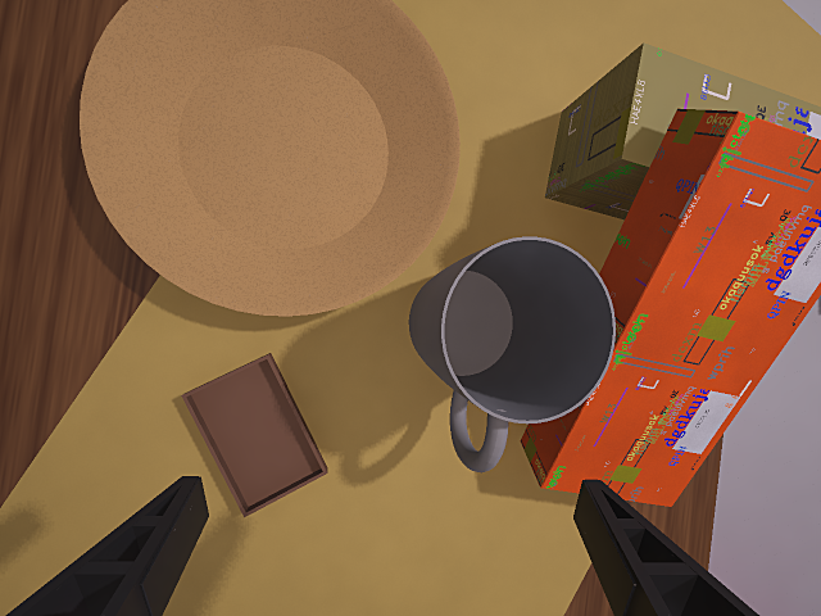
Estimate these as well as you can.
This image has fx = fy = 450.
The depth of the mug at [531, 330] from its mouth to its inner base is 4 inches.
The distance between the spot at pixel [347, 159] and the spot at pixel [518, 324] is 6 inches.
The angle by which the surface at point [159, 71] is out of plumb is 61 degrees.
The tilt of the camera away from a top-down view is 11 degrees.
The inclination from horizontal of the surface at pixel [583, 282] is 89 degrees.
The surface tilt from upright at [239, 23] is 61 degrees.
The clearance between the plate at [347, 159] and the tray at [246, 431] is 1 inch.
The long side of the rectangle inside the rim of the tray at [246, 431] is 3 inches.
